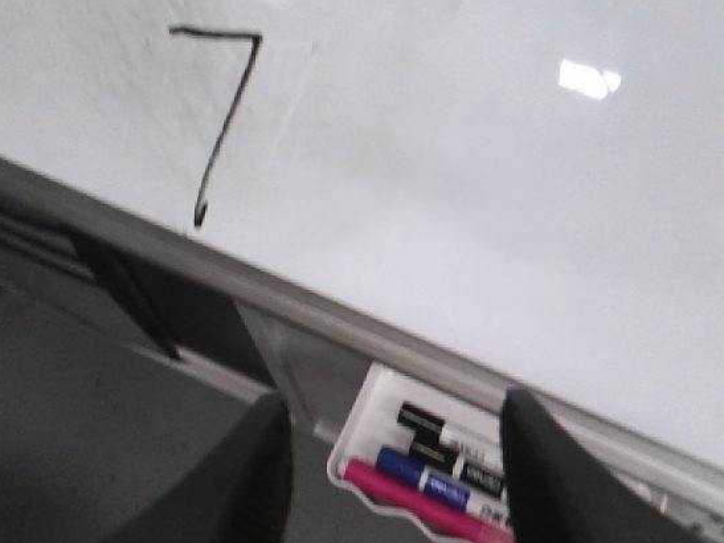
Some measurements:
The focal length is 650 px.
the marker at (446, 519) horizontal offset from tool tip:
Right: 1.2 inches
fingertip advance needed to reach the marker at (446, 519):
8.7 inches
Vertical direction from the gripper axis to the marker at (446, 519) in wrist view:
Down
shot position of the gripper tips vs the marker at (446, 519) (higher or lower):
Higher
